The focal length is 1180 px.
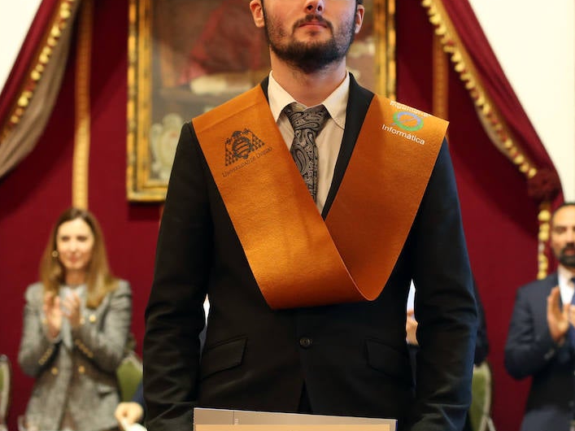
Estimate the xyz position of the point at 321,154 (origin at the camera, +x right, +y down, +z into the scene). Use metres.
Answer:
(0.06, -0.10, 2.02)

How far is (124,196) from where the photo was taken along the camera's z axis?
19.8 feet

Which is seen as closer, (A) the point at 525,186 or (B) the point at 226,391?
(B) the point at 226,391

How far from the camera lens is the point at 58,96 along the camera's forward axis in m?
6.11

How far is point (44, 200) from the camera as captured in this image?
6045mm

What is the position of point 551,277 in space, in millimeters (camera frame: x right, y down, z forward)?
(1054, 248, 4737)

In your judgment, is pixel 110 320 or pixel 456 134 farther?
pixel 456 134

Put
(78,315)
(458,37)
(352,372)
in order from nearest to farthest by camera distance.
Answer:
(352,372) → (78,315) → (458,37)

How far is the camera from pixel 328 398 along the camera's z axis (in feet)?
6.07

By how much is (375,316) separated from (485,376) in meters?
3.31

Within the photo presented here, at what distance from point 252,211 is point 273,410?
1.06ft

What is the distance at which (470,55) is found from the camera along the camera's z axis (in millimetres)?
5621

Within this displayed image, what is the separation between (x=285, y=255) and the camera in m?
1.87

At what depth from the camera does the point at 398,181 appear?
195 cm

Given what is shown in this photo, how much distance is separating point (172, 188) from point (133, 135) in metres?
4.00

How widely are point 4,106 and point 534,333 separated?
285 cm

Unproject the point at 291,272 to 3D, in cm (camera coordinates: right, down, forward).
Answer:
(1, 9, 186)

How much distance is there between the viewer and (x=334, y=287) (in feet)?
6.06

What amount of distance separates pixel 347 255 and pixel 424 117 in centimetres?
32

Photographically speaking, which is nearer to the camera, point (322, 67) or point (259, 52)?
point (322, 67)

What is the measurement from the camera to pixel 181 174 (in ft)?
6.61

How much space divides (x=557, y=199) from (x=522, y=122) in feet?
1.31

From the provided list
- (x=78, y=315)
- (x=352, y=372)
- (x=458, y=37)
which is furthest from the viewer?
(x=458, y=37)
